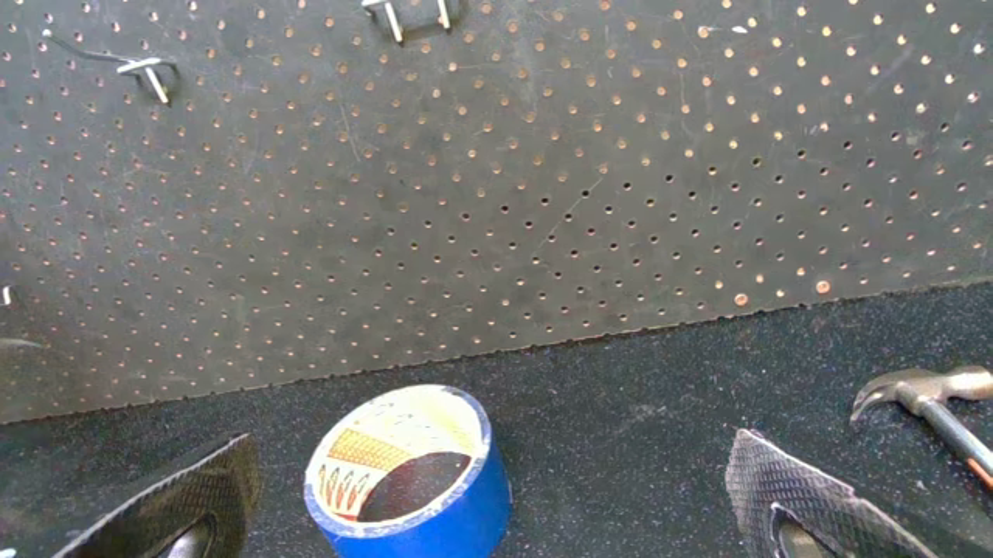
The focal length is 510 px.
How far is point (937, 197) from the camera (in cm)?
29.2
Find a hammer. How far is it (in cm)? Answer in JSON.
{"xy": [922, 388], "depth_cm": 24.8}
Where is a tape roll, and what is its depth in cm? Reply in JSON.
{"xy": [405, 479], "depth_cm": 29.0}
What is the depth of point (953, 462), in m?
0.228
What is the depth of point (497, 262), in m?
0.340
